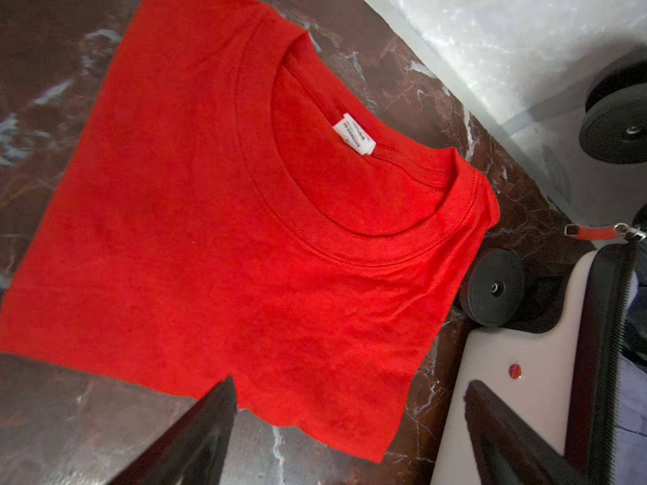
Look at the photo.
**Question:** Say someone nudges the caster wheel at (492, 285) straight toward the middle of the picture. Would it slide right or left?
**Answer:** left

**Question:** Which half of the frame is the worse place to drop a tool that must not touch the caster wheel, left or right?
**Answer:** right

